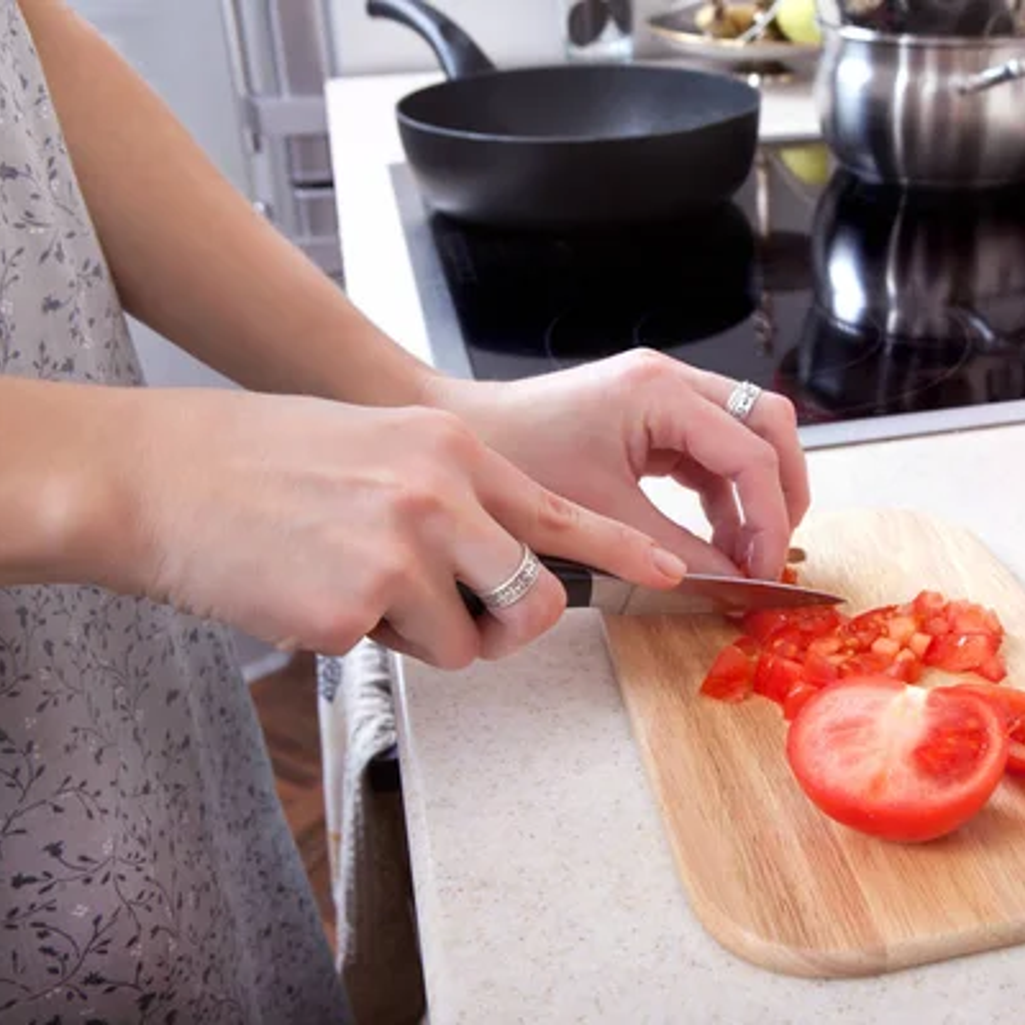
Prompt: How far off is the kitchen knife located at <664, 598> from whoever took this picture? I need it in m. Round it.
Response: 0.80 meters

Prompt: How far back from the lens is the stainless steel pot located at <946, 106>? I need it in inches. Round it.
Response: 50 inches

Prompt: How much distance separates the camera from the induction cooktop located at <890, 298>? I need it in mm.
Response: 1153 millimeters

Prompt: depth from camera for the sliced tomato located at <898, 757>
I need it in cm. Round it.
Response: 71 centimeters

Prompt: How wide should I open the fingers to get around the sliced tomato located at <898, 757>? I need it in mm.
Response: 72 millimeters

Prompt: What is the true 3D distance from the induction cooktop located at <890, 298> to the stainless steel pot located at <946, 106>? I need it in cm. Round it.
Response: 17 centimeters

